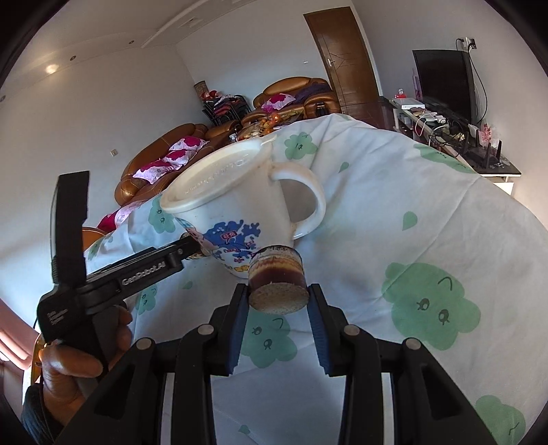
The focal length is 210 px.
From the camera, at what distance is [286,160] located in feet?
0.870

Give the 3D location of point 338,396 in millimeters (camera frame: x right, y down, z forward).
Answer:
(37, 97, 95)

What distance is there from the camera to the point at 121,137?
214.3 cm

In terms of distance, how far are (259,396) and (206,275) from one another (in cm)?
13.8

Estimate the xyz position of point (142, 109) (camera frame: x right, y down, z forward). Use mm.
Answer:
(-2147, -2022, 2416)

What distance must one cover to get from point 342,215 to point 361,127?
113 millimetres

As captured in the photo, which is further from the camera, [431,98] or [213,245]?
[431,98]

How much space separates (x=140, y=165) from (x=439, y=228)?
294.9 cm

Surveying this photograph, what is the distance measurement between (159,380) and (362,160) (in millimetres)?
211

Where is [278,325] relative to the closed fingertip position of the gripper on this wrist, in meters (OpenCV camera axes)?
(0.000, 0.030, 0.016)

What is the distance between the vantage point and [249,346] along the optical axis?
14.1 centimetres

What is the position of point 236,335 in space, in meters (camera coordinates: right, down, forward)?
(-0.017, 0.042, 0.080)

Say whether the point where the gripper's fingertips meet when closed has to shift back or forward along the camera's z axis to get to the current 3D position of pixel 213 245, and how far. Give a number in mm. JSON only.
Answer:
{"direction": "forward", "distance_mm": 26}

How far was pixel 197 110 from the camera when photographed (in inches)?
138.77

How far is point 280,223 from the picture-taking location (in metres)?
0.166

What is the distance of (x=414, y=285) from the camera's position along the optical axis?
10.2 centimetres

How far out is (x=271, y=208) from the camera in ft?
0.503

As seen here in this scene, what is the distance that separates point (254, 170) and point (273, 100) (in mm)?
3553

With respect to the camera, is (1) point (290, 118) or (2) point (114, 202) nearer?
(1) point (290, 118)

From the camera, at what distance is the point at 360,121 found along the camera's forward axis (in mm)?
217

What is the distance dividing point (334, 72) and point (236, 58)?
1.921 m

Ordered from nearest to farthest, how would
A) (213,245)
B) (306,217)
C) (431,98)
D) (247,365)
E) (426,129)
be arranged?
(247,365) < (213,245) < (306,217) < (426,129) < (431,98)

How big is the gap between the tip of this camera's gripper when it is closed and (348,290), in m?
0.050

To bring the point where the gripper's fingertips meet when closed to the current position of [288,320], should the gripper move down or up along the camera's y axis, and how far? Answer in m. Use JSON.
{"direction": "down", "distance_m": 0.026}

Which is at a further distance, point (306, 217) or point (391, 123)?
point (391, 123)

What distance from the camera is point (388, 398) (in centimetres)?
8.0

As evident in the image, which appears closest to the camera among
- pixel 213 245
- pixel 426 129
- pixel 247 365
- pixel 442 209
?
pixel 442 209
